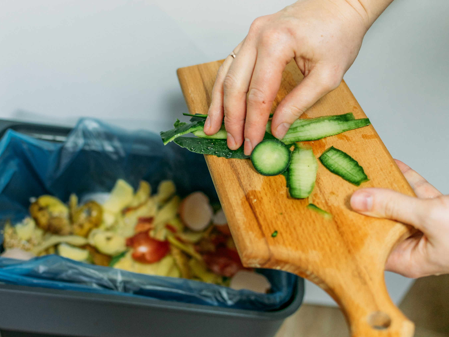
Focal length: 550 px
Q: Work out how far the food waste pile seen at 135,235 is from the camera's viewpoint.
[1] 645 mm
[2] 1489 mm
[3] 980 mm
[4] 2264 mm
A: 1
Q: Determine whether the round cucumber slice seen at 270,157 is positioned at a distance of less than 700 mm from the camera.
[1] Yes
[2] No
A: 1
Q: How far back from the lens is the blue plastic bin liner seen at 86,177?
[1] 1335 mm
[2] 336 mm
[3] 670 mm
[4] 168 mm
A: 3
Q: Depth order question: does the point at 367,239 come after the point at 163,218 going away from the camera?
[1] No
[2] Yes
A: 1
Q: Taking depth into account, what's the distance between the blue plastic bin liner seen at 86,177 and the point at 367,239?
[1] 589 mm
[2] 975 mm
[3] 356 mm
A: 3
